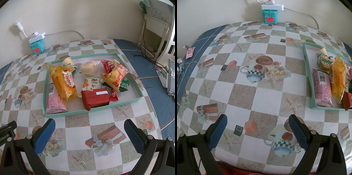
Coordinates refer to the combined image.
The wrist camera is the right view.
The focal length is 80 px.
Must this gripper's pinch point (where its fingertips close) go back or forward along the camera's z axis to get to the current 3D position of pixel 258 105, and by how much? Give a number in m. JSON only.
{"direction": "forward", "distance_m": 0.068}

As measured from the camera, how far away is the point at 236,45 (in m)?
0.297

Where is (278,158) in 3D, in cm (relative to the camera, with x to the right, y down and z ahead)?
(3.7, 16.3, 13.8)

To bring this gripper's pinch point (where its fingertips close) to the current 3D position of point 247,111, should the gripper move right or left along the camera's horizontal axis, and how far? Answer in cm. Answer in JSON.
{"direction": "left", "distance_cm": 3.1}

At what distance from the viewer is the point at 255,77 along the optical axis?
0.744 ft

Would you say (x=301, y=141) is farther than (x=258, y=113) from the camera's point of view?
No

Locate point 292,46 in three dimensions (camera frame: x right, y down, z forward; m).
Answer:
(0.106, -0.152, 0.271)

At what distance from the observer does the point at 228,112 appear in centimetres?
19.0

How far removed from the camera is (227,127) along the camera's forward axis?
0.174 metres

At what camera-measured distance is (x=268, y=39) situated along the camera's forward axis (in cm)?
29.5

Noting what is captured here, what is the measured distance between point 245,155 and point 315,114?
0.200m

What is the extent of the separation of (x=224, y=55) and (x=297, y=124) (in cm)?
32.2

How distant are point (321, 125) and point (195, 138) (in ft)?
0.822

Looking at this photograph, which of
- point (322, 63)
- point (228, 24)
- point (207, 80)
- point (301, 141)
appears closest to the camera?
point (301, 141)

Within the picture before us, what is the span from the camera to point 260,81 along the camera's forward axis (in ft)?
0.727

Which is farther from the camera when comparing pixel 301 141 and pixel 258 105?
pixel 258 105

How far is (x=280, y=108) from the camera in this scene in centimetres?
18.9

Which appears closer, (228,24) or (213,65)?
(213,65)

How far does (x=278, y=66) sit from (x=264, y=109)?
0.422 feet

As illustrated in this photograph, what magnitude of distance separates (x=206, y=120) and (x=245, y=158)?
152 millimetres

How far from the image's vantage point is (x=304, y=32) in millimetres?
320

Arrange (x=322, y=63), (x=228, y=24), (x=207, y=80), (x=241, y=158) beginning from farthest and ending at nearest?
1. (x=228, y=24)
2. (x=207, y=80)
3. (x=322, y=63)
4. (x=241, y=158)

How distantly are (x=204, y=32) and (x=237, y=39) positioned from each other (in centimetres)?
46.3

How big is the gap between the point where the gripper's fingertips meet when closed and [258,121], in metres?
0.063

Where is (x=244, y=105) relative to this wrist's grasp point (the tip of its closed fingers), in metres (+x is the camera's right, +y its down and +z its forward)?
(-0.038, 0.003, 0.069)

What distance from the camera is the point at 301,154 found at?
0.444 ft

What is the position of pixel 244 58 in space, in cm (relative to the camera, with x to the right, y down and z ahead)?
(-6.4, -9.6, 25.9)
